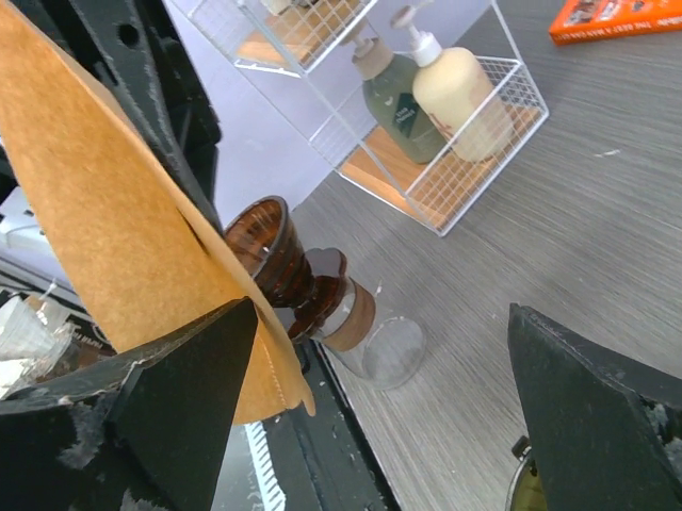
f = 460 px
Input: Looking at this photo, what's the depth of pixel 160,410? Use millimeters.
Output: about 93mm
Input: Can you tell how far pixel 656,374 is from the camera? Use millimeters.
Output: about 82mm
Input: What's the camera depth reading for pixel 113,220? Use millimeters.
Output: about 141mm
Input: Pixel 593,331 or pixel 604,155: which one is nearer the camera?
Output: pixel 593,331
